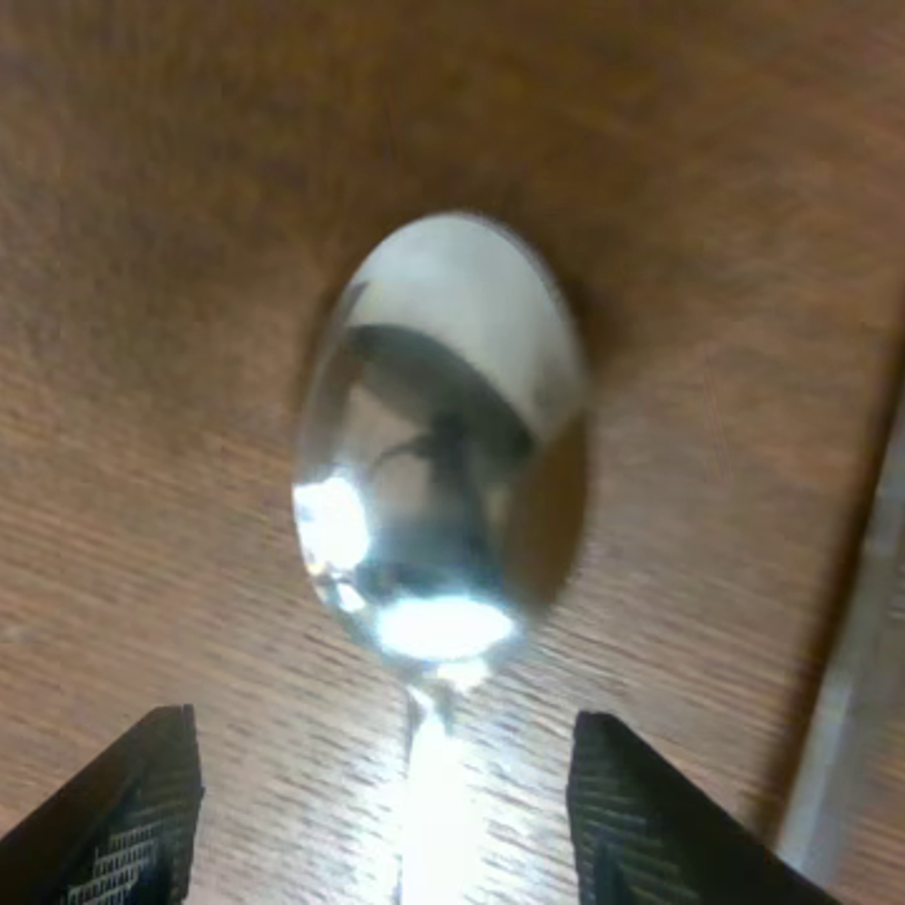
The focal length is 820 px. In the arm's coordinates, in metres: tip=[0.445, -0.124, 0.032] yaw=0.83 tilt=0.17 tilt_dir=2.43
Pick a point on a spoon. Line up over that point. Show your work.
Spoon: at (441, 478)
Spot straight below the gripper: (375, 656)
Offset right in the picture ≈ 0.008 m
Offset up in the picture ≈ 0.027 m
Picture right, in the arm's axes = (cos(yaw), sin(yaw)) = (cos(0.83), sin(0.83)) = (0.675, 0.738)
Picture up, in the arm's axes = (-sin(yaw), cos(yaw)) = (-0.738, 0.675)
Move = offset right · picture right + offset up · picture up = 0.008 · (0.675, 0.738) + 0.027 · (-0.738, 0.675) = (-0.015, 0.024) m
New position = tip + move = (0.445, -0.124) + (-0.015, 0.024) = (0.430, -0.100) m
Length of the move = √((-0.015)² + 0.024²) = 0.028 m
Lined up before moving (within 0.02 m)? 0.028 ≥ 0.02, so no
